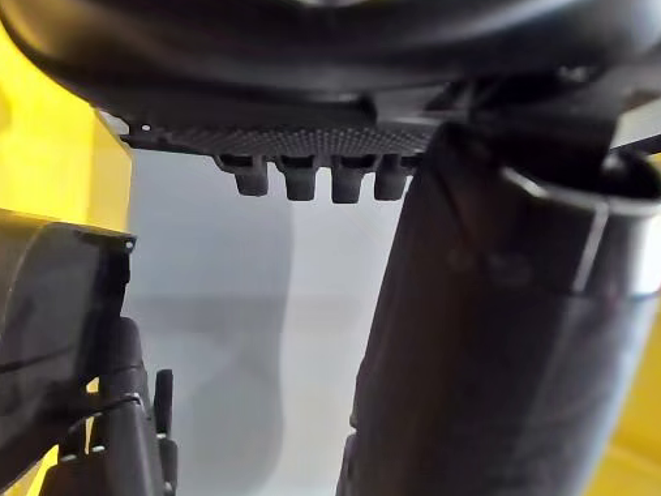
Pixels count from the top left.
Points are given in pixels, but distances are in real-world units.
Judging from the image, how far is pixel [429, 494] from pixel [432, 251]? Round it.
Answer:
Approx. 4 cm.
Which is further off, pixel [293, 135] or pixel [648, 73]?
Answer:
Pixel [293, 135].
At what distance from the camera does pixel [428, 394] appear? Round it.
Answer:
Approx. 6 cm.
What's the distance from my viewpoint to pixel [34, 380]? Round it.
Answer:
Approx. 21 cm.
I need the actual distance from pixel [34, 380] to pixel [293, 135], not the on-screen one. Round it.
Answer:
Approx. 23 cm.
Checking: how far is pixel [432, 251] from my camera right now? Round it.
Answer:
Approx. 6 cm.
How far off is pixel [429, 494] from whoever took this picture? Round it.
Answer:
Approx. 6 cm.
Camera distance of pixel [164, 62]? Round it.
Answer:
Approx. 5 cm.
